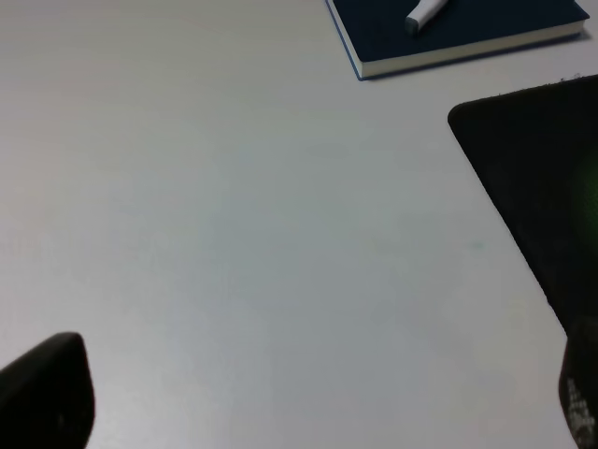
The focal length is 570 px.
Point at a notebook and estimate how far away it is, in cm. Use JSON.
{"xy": [467, 33], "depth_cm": 50.7}
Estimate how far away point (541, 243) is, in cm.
40.7
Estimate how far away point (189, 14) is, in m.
0.555
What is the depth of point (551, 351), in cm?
36.9
